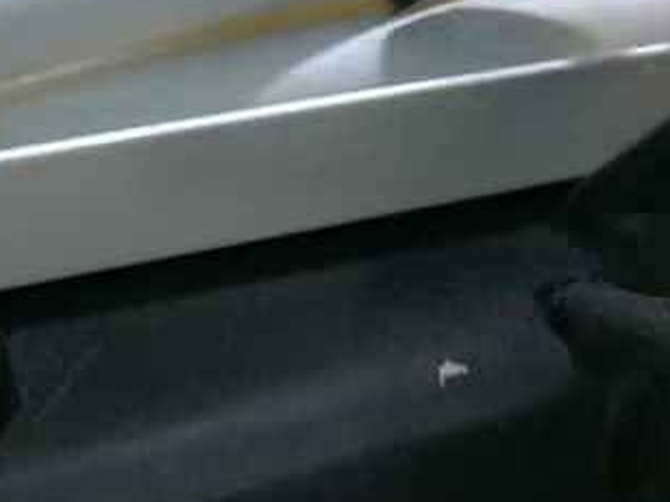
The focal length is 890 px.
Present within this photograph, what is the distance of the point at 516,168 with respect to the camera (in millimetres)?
217

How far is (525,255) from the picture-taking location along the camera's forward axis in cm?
21.0

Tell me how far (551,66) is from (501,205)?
3.7cm

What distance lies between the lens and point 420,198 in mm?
212

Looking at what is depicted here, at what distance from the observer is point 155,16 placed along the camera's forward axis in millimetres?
180

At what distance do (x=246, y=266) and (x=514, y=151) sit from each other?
0.226 feet

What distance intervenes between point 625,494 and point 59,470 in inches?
4.07

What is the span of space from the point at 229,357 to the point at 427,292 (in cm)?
4.8

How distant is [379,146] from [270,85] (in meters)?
0.03

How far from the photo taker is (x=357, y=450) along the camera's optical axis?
17.1cm

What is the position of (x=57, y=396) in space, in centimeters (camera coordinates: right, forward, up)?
(-5.4, 16.7, -2.8)

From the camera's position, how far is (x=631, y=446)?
92 millimetres

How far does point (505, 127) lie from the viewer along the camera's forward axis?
0.21 m

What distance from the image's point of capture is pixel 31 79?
7.17 inches

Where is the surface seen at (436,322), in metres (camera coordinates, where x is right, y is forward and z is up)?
(0.021, 0.193, -0.015)

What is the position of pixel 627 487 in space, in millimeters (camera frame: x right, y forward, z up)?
(29, 92, -24)

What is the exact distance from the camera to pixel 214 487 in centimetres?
16.2

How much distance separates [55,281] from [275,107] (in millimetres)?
59
